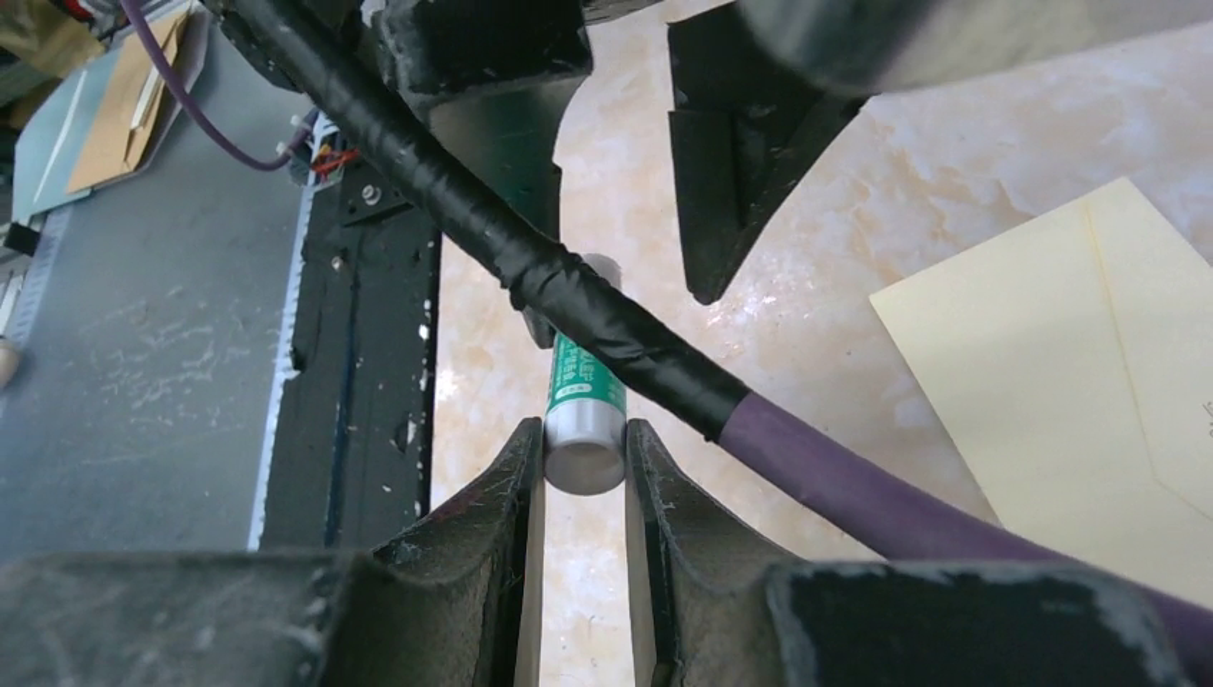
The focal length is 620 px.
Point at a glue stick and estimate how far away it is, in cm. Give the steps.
Location: (587, 394)
Endpoints: (547, 413), (625, 415)
Size in the image = √((625 - 547)² + (415 - 413)²) = 78 px
Physical size ≈ 1.7 cm
Depth = focal length · physical size / size in the image = 620 · 1.7 / 78 = 13.5 cm
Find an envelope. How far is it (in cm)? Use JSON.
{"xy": [1050, 329], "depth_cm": 24.5}
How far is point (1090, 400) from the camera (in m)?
0.23
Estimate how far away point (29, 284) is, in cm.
61.4
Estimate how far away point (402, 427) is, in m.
0.36
